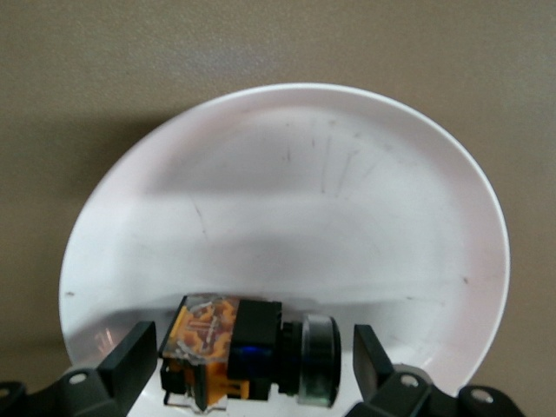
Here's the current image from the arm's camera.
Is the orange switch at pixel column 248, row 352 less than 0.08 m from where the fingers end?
Yep.
